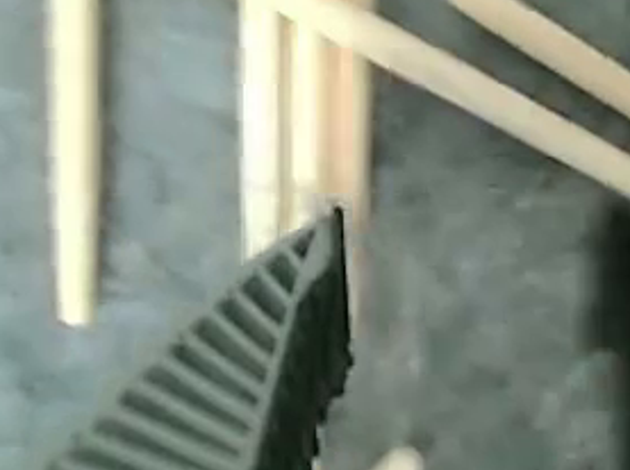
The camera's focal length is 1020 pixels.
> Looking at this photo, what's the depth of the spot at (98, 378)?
Estimated at 16.6 cm.
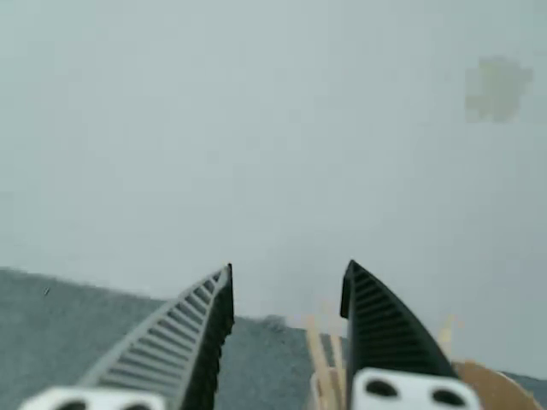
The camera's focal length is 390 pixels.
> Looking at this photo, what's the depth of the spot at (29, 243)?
Estimated at 50.7 cm.
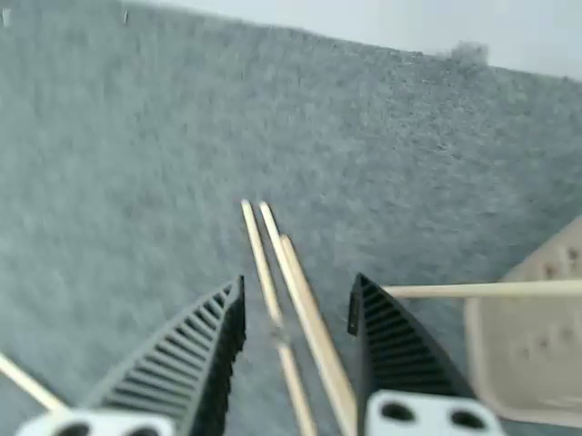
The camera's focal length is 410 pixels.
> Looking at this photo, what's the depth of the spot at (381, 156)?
Estimated at 28.5 cm.
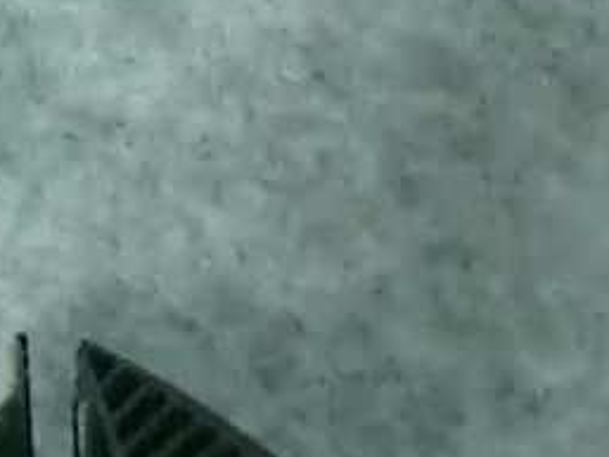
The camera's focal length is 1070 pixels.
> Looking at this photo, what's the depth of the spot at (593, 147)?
Estimated at 15.8 cm.
